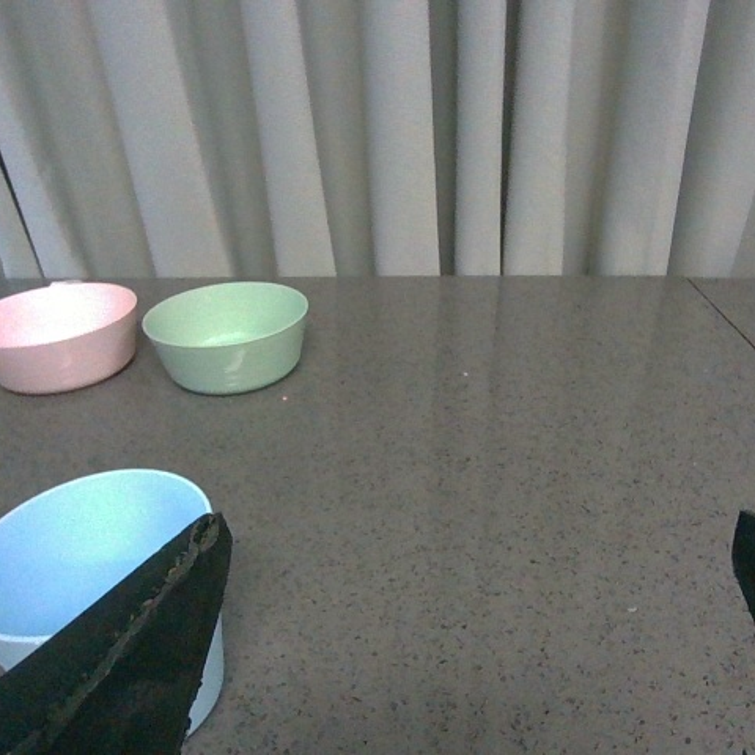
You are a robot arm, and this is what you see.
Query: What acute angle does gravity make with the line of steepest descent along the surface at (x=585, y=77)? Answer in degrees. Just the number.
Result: 4
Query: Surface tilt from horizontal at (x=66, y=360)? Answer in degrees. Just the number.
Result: 76
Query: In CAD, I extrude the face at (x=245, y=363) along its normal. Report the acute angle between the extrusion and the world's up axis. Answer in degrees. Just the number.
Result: 75
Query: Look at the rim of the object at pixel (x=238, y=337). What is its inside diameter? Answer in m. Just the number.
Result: 0.114
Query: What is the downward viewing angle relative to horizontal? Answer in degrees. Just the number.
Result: 29
